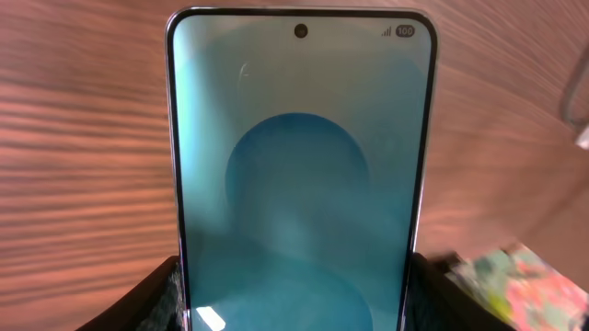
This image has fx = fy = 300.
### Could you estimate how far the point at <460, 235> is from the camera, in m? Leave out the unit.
0.43

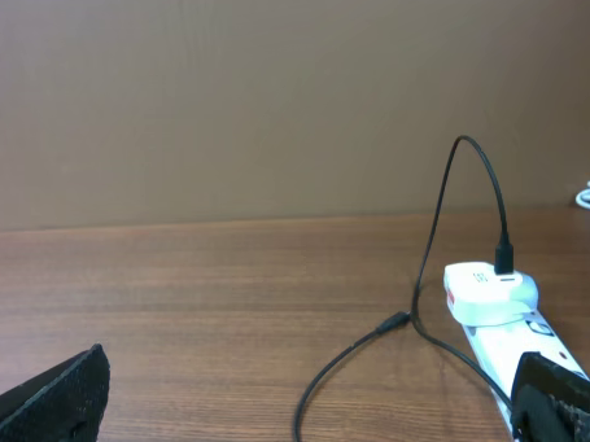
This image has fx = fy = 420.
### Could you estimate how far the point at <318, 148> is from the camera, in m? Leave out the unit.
0.60

